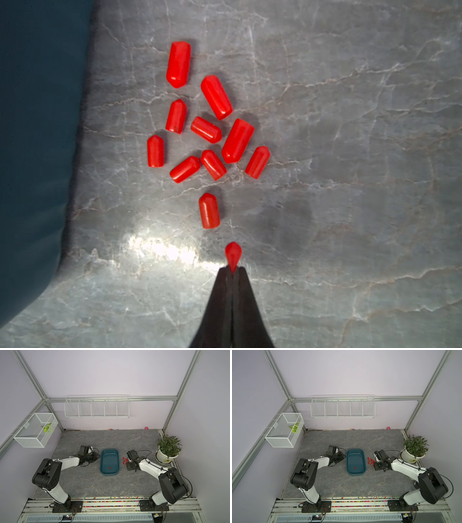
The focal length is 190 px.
Q1. Can you tell how far the point at (301, 54) is from the camera? Measure in cm.
A1. Roughly 11.5 centimeters.

Q2. How far does the point at (456, 129) lie from the point of view of this shot? Measure in cm.
A2. Looks like 11.7 centimeters.

Q3. Now find how far the point at (115, 97) is from the point at (301, 54). Measure in cm.
A3. My estimate is 11.6 centimeters.

Q4. the depth at the point at (192, 153)? Measure in cm.
A4. The depth is 12.2 centimeters.

Q5. Give me the depth of the point at (126, 108). Measure in cm.
A5. 12.0 centimeters.

Q6. Estimate the distance that separates the point at (293, 165) and the point at (126, 108). Measure in cm.
A6. approx 10.9 centimeters

Q7. What depth would a depth sensor at the camera report for the point at (115, 97)? Measure in cm.
A7. The depth is 12.0 centimeters.

Q8. The point at (55, 300) is how far from the camera? Measure in cm.
A8. The depth is 13.4 centimeters.

